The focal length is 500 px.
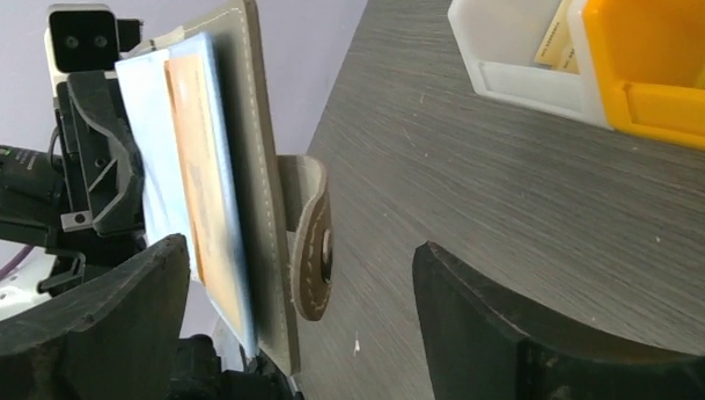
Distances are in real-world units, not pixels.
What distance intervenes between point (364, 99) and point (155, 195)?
0.423 metres

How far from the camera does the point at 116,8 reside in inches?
25.26

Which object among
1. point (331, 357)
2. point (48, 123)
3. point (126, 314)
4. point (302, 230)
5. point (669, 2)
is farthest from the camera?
point (48, 123)

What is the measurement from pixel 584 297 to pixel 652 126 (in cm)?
10.0

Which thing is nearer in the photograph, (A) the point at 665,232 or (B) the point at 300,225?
(B) the point at 300,225

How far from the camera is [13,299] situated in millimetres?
376

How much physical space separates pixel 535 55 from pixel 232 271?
305 mm

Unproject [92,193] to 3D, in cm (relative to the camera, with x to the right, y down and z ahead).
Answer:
(-14.8, -0.4, 27.2)

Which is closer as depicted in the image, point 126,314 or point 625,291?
point 126,314

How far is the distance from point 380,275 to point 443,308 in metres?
0.363

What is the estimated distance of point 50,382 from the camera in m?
0.065

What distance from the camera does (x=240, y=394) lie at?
53.8 centimetres

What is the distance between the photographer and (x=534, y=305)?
0.096m

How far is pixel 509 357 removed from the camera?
7.9cm

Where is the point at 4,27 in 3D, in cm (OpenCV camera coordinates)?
(-45.2, -22.4, 60.4)

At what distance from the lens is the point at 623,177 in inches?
11.40

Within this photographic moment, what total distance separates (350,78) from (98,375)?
61.6cm

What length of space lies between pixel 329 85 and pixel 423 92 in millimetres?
313

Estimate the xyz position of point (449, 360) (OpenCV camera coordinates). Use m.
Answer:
(0.021, 0.034, 0.110)

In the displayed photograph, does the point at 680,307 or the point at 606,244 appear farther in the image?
the point at 606,244

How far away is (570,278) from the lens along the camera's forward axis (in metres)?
0.301

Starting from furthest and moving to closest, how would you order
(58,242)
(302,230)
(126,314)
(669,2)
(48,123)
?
(48,123) > (58,242) > (669,2) > (302,230) > (126,314)

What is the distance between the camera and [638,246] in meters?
0.272
